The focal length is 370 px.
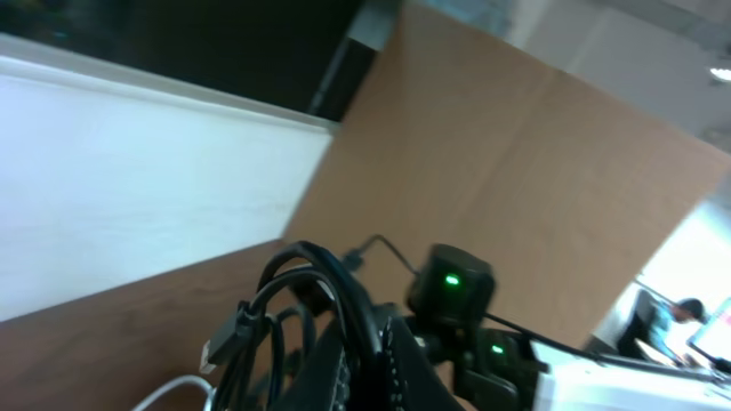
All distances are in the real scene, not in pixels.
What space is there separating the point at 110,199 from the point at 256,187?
34.6 centimetres

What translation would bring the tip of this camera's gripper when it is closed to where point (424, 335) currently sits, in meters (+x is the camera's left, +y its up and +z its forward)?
(-0.052, -0.085, 0.245)

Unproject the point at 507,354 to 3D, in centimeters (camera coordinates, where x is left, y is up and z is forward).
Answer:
(-12.8, -13.7, 34.0)

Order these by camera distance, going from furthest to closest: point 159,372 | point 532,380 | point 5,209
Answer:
1. point 159,372
2. point 5,209
3. point 532,380

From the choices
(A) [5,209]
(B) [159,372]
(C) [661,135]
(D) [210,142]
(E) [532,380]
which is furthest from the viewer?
(C) [661,135]

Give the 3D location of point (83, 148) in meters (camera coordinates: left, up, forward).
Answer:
(0.357, 0.071, 0.461)

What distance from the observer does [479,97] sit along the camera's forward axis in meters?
0.883

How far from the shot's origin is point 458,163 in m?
0.920

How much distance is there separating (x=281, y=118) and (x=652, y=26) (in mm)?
3103

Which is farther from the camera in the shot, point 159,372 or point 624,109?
point 624,109

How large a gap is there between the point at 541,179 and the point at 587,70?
2544 millimetres

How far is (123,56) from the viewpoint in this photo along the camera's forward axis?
1.630ft

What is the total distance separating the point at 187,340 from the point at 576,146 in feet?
2.891

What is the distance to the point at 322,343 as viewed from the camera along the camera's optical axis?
7.7cm

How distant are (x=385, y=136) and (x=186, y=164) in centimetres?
51.0

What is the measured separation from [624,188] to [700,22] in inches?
103.13

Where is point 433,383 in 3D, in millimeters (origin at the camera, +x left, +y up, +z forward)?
(-11, -30, 63)

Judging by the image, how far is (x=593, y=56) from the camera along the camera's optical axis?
2798 millimetres

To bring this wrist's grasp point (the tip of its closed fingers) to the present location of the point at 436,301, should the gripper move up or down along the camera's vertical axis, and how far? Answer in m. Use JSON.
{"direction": "down", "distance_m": 0.053}

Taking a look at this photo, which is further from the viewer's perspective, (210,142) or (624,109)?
(624,109)

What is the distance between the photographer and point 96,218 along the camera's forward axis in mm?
536

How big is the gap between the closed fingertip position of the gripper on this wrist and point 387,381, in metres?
0.019

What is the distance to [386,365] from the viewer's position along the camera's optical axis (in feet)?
0.264

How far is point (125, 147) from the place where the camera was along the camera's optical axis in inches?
20.04

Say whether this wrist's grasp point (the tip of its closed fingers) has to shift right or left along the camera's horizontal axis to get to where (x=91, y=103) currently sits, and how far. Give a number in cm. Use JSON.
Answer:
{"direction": "left", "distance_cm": 32.8}

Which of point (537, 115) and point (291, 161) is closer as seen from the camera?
point (537, 115)

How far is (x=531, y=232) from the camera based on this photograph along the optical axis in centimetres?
88.3
